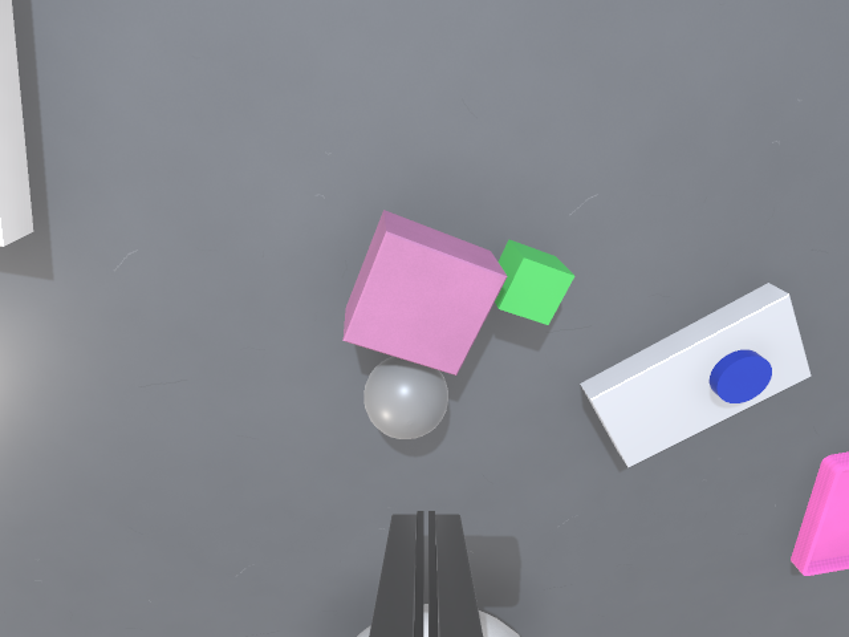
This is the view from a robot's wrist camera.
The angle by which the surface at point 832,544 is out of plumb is 90°.
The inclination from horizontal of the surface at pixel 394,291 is 0°.
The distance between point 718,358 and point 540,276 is 4.7in.
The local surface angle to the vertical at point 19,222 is 0°.
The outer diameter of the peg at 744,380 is 1.2in.
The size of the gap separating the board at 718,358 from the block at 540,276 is 2.4in.
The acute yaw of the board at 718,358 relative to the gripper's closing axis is 31°.
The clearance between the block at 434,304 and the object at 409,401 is 0.2in.
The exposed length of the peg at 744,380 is 0.3in.
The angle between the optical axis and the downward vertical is 27°.
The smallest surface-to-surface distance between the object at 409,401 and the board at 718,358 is 3.1in.
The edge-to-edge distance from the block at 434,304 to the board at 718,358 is 3.2in.
